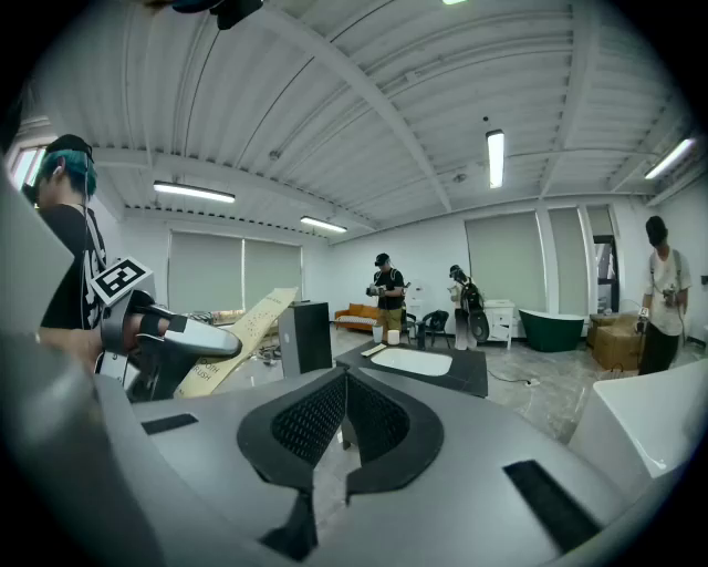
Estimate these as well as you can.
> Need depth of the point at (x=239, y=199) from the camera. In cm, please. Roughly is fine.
266
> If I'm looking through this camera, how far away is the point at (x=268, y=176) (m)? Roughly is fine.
2.15
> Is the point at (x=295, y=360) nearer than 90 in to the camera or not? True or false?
true
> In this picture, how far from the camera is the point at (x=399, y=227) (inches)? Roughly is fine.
159
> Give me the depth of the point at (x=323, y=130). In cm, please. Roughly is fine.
144
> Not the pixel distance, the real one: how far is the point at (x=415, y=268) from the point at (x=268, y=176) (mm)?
3454
